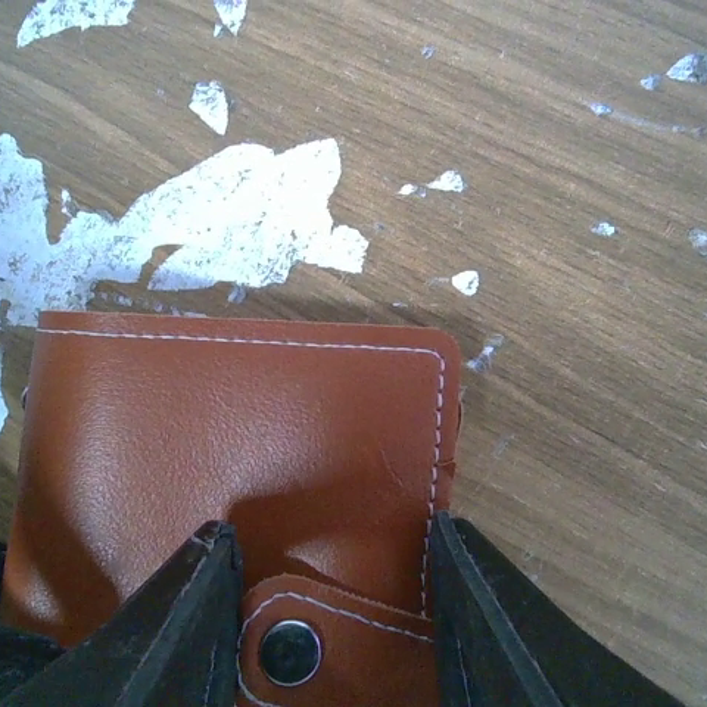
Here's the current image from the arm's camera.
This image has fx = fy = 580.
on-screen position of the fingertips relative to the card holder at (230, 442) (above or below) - Below
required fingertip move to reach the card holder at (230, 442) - Left 0.7 in / up 0.7 in / forward 0.3 in
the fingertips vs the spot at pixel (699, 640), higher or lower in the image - Higher
